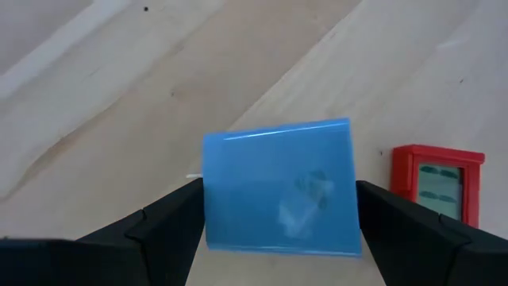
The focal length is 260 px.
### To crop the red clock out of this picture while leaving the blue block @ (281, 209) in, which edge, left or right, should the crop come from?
Right.

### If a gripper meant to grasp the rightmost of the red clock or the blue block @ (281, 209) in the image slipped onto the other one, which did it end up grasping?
The blue block.

